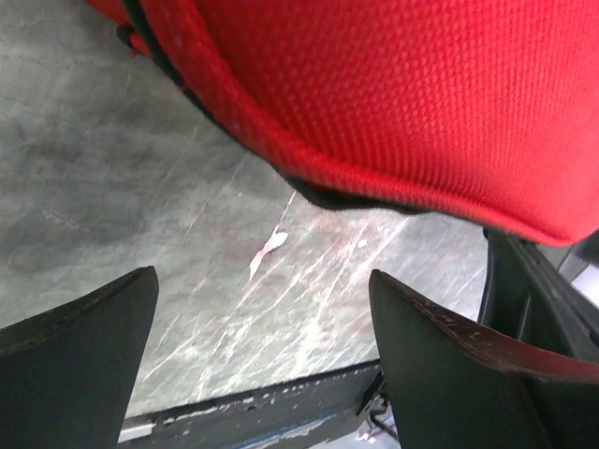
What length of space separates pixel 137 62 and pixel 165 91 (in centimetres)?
1.4

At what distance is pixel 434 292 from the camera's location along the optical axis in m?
0.423

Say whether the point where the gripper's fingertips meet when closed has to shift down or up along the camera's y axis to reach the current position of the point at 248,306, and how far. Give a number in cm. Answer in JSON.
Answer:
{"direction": "down", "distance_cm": 3.1}

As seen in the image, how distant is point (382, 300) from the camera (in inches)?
5.13

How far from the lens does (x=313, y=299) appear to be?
11.11 inches

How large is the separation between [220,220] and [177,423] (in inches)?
6.24

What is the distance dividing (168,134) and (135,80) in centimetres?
2.3

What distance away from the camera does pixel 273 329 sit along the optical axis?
0.272m

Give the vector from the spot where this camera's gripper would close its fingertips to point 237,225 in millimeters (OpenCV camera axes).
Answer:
(-16, -18, 50)

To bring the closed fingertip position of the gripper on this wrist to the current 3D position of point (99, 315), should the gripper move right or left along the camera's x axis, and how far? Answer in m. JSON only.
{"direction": "left", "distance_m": 0.036}

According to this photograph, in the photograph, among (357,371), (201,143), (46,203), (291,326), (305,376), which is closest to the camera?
(46,203)

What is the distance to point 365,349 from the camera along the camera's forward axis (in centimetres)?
39.3

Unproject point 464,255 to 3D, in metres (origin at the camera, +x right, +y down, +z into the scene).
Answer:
(0.167, 0.032, 0.419)

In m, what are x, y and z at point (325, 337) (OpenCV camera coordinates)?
(0.020, 0.090, 0.325)

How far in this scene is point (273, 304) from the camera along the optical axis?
0.255m

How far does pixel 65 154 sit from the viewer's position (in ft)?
0.429

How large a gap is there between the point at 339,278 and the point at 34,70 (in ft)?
0.722

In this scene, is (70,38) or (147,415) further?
(147,415)

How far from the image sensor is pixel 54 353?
79mm

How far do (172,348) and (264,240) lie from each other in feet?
0.258

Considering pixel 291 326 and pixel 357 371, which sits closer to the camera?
pixel 291 326

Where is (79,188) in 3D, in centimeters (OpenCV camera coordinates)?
(-7.9, -1.3, 14.0)

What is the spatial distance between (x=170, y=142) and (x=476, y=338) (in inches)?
4.82

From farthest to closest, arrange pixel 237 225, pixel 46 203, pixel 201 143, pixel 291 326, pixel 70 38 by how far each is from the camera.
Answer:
pixel 291 326 → pixel 237 225 → pixel 201 143 → pixel 46 203 → pixel 70 38

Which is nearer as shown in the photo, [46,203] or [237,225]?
[46,203]

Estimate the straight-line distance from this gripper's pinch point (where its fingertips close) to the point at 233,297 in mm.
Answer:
85

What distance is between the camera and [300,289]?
26.5 centimetres
